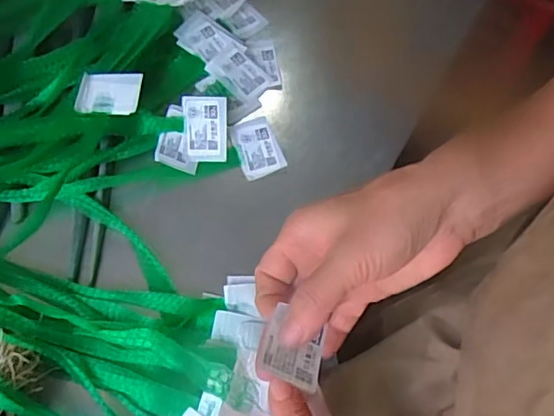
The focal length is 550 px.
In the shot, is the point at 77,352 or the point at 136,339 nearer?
the point at 136,339

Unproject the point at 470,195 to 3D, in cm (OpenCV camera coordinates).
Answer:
(9.8, -0.6, 27.9)

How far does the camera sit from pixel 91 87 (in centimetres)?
49.4

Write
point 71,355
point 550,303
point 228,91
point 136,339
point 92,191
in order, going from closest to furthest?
point 550,303 < point 136,339 < point 71,355 < point 92,191 < point 228,91

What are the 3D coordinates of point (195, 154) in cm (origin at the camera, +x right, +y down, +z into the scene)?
(-7.6, -5.0, 51.4)

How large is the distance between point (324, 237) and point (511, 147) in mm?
109

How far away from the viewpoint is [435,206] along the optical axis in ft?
0.893

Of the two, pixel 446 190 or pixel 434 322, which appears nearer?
pixel 446 190

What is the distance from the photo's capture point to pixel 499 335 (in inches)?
10.08

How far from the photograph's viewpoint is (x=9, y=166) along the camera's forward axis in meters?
0.464

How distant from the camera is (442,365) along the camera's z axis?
1.105ft

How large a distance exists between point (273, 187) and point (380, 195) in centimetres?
26.5

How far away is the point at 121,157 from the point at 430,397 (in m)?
0.332

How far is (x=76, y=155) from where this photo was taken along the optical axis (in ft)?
1.605

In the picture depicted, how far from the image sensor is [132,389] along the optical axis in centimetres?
41.2

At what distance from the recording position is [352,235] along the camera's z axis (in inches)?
10.58

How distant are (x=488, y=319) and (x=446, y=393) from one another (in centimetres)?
8.1

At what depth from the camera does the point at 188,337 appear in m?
0.443

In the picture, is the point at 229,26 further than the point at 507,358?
Yes

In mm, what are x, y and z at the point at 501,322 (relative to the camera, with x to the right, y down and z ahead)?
(105, 53, 258)

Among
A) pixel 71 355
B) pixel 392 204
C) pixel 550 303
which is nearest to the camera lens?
pixel 550 303

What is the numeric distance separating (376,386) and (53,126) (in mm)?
335

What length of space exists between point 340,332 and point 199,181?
8.76 inches
